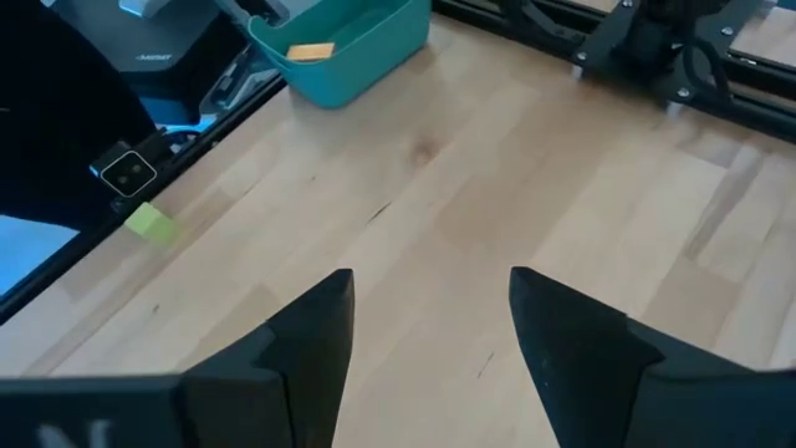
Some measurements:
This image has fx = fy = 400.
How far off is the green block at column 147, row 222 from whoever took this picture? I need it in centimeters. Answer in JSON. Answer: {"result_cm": 40.5}
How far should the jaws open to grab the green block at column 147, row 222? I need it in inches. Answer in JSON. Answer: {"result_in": 1.2}
